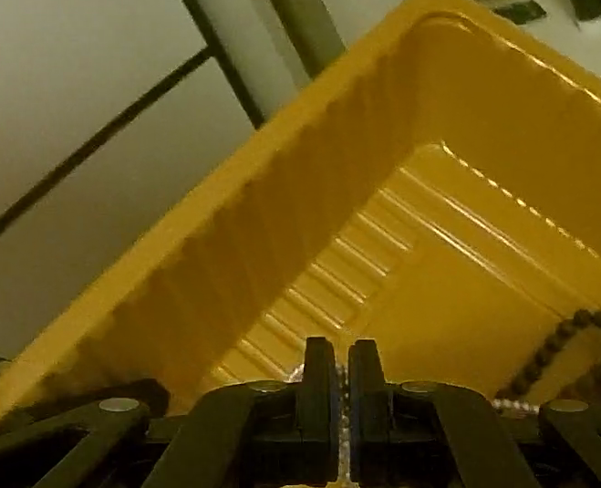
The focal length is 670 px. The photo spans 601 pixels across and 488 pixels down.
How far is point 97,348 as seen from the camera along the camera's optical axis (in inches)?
7.77

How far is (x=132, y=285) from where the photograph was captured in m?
0.199

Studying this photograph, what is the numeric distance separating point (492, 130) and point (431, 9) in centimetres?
5.7

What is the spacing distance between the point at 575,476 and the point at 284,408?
0.141ft

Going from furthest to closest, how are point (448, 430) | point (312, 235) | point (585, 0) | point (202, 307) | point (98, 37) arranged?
point (98, 37)
point (585, 0)
point (312, 235)
point (202, 307)
point (448, 430)

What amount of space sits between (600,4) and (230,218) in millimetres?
210

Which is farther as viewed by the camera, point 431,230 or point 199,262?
point 431,230

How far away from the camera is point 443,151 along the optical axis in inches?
11.40

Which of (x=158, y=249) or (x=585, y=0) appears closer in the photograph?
(x=158, y=249)

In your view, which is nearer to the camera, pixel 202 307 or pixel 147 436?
pixel 147 436

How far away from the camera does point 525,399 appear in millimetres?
246

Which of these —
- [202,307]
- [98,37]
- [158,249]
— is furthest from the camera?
[98,37]

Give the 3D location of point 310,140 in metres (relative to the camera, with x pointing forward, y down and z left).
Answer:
(0.234, -0.036, -0.003)

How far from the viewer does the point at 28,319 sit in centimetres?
49.0

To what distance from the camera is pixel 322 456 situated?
89 millimetres

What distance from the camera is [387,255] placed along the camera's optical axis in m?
0.269

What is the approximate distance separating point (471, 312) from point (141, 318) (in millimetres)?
128

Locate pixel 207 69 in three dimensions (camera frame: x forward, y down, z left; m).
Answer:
(0.538, -0.140, 0.076)

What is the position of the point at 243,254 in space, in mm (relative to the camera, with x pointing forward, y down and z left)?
(232, 4, 19)

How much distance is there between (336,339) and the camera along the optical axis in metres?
0.254

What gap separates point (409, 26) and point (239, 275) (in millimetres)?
114

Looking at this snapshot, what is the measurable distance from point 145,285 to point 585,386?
169 millimetres

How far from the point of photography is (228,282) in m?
0.233
